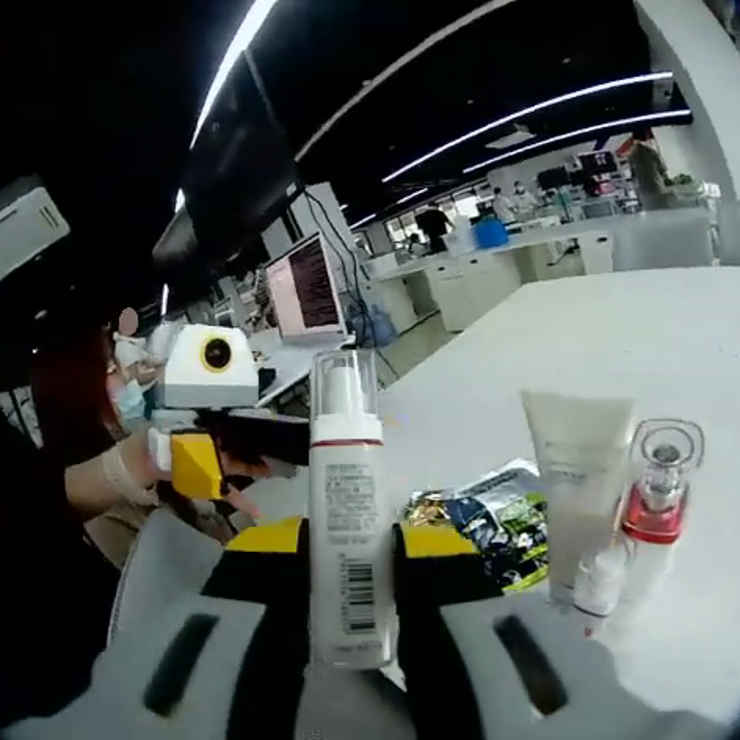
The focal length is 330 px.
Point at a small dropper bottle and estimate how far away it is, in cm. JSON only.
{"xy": [594, 582], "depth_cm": 10.5}
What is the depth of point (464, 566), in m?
0.077
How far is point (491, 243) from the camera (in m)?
2.597
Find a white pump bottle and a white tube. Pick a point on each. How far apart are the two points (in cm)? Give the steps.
White pump bottle: pixel (347, 502), depth ≈ 10.0 cm
White tube: pixel (576, 472), depth ≈ 13.3 cm
Difference in the image plane ≈ 11.2 cm
Depth difference = 13.3 − 10.0 = 3.3 cm
Distance = √(difference in the image plane² + depth difference²) = √(11.2² + 3.3²) = 11.7 cm
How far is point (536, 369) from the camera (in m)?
0.522
